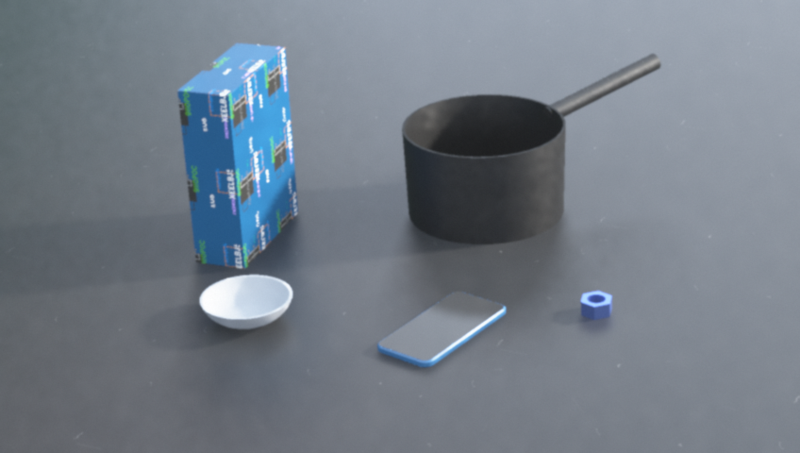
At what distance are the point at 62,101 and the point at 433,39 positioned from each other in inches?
22.90

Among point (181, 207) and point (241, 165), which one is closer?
point (241, 165)

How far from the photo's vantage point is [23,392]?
1926 millimetres

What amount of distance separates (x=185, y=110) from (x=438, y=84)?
0.65 m

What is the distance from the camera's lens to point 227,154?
6.881 ft

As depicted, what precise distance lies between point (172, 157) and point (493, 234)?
52.2 centimetres

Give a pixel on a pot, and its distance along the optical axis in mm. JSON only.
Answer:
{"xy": [497, 182], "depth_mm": 2150}

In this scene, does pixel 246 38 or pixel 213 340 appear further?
pixel 246 38

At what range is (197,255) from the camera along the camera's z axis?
2.17 metres

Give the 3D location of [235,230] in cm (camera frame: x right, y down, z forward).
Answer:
(-19.4, 0.5, 214.0)

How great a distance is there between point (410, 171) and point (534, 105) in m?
0.19

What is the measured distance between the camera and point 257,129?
2.15 metres

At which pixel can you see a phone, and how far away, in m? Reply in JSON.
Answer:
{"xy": [441, 328], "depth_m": 1.989}

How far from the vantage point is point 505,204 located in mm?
2165

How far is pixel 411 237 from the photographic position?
87.19 inches

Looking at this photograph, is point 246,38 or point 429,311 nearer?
point 429,311

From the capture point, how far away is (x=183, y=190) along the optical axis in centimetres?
237.1

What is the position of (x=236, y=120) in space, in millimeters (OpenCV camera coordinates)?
(-188, -122, 2090)

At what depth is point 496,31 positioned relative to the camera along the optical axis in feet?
9.37
